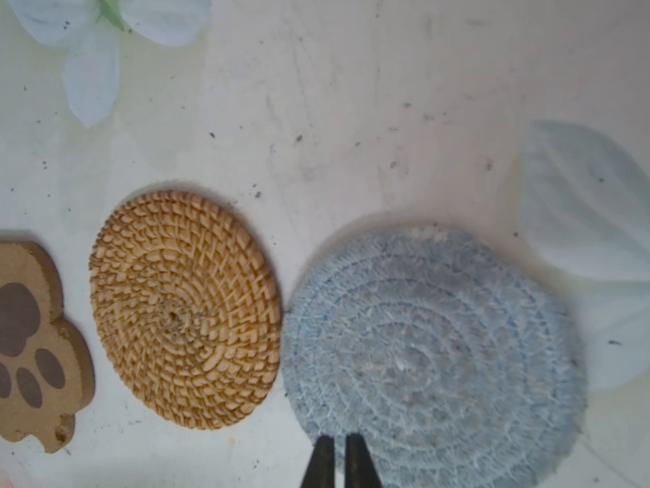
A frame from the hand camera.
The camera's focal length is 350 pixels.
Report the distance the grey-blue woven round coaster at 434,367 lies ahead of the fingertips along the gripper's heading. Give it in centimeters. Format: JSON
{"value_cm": 3.6}

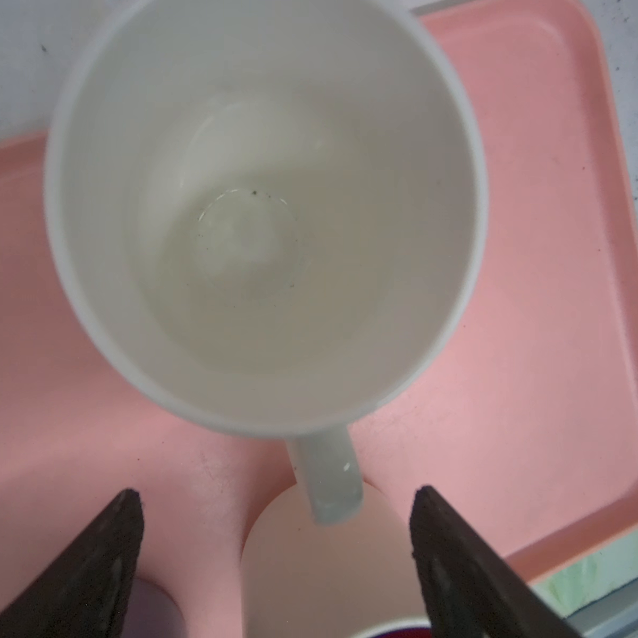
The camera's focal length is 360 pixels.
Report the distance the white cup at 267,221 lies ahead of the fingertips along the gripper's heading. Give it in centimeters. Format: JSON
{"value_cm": 10.0}

